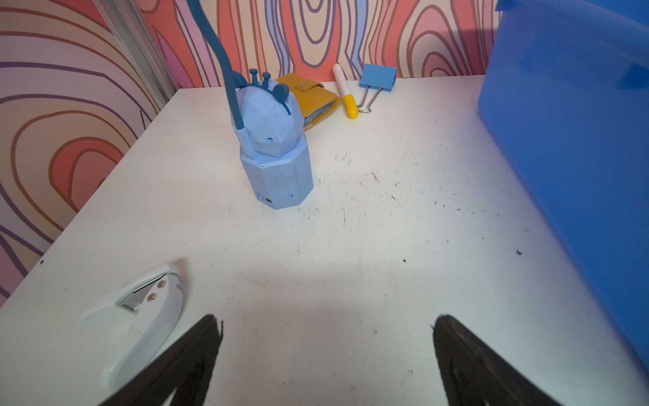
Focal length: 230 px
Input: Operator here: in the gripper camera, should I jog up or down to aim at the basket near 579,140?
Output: up
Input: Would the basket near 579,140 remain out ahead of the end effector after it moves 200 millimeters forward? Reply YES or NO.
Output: NO
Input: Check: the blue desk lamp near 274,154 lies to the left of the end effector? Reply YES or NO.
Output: YES
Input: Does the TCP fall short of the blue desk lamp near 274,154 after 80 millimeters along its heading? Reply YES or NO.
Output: YES
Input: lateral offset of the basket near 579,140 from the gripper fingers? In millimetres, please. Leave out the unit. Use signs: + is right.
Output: +176
